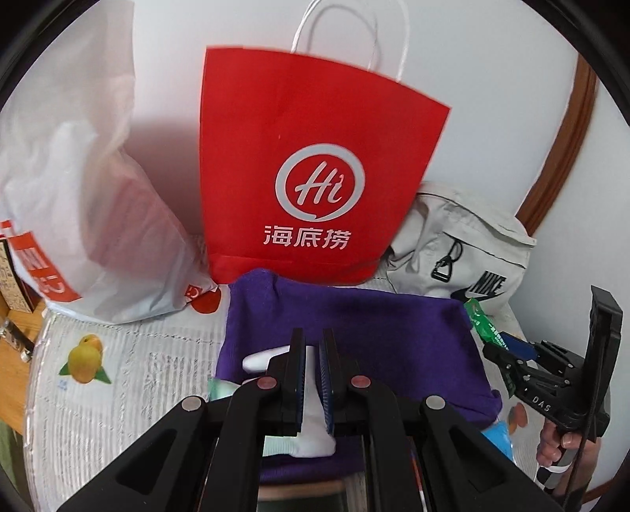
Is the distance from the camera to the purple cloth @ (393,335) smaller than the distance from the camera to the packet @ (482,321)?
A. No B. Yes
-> A.
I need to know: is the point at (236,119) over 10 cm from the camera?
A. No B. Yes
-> B.
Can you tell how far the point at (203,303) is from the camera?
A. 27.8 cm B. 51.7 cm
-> A.
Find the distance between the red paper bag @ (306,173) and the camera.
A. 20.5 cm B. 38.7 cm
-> A.
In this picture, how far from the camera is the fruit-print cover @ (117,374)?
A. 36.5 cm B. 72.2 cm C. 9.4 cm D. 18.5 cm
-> D.
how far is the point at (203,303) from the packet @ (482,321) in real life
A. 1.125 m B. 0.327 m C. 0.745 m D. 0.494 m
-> B.
